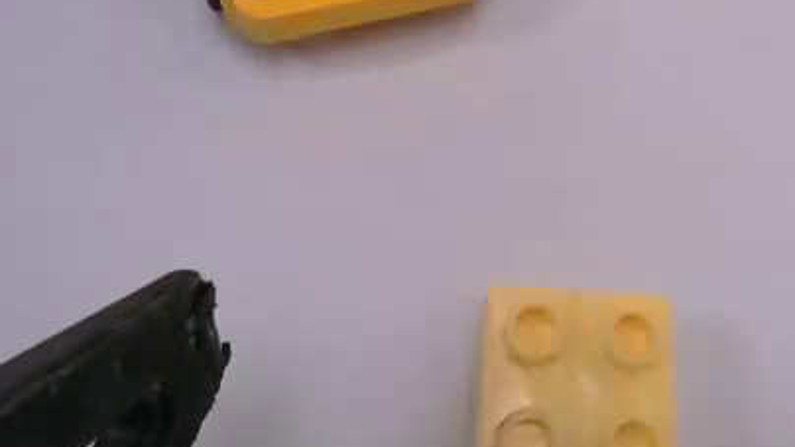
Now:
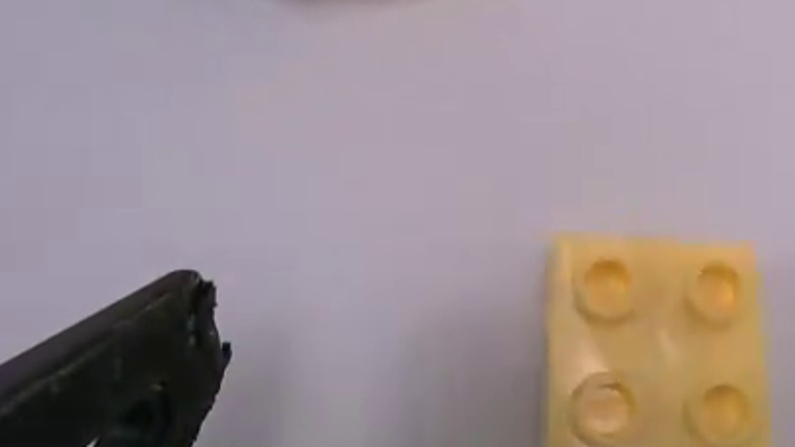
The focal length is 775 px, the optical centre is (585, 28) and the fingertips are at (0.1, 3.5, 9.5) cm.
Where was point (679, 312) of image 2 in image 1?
[597, 355]
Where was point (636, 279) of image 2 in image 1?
[560, 325]
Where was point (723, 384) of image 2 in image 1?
[633, 422]
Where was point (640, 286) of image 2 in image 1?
[563, 331]
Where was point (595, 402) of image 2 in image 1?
[517, 436]
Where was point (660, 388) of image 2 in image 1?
[577, 424]
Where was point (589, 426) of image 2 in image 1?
out of view
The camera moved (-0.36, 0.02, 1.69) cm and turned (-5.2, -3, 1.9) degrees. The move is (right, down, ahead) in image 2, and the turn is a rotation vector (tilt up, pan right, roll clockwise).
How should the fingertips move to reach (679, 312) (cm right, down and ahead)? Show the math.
In image 1: (597, 355)
Lens distortion: small
Without the rotation = (597, 355) rotated by (5.2, 3, -1.9) degrees = (646, 274)
Disparity in y = 274 - 312 = -38 px
Pixels from centre = 274 - 28 = 246 px
Depth = (focal length × move down - pixels from centre × move ahead) / disparity = (775 × 0.02 - 246 × 1.69) / (-38) = (15.5 - 415.74) / (-38) = -400.24 / (-38) = 10.5 cm
Right of the camera = (x - centre x) × depth / focal length = (679 - 585) × 10.5 / 775 = 1.3 cm
Down from the camera = (y - centre y) × depth / focal length = (312 - 28) × 10.5 / 775 = 3.8 cm
Offset = (right, down, depth) - fingertips = (1.3, 3.8, 10.5) - (0.1, 3.5, 9.5) = (1.2, 0.3, 1.0) cm
Between the fingers? maybe
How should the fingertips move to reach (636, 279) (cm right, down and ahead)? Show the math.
In image 1: (560, 325)
Lens distortion: small
Without the rotation = (560, 325) rotated by (5.2, 3, -1.9) degrees = (609, 247)
Disparity in y = 247 - 279 = -32 px
Pixels from centre = 247 - 28 = 219 px
Depth = (focal length × move down - pixels from centre × move ahead) / disparity = (775 × 0.02 - 219 × 1.69) / (-32) = (15.5 - 370.11) / (-32) = -354.61 / (-32) = 11.1 cm
Right of the camera = (x - centre x) × depth / focal length = (636 - 585) × 11.1 / 775 = 0.7 cm
Down from the camera = (y - centre y) × depth / focal length = (279 - 28) × 11.1 / 775 = 3.6 cm
Offset = (right, down, depth) - fingertips = (0.7, 3.6, 11.1) - (0.1, 3.5, 9.5) = (0.6, 0.1, 1.6) cm
Between the fingers? maybe
